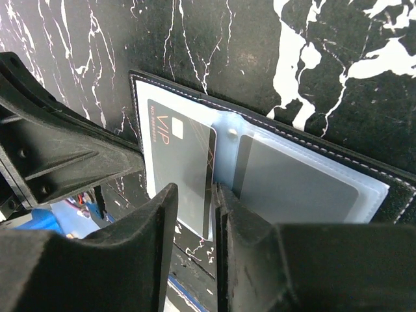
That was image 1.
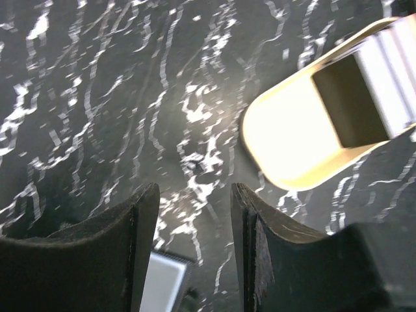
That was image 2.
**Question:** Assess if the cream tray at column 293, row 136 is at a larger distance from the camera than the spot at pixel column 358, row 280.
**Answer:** Yes

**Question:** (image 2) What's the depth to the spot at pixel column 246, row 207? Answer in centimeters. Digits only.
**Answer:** 10.4

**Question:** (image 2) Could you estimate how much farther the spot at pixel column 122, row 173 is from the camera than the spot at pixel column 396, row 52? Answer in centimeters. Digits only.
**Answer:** 6.6

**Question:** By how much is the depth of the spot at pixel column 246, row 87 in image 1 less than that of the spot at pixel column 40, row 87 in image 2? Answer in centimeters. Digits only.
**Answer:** 16.0

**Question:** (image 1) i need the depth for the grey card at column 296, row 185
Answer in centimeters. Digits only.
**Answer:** 11.0

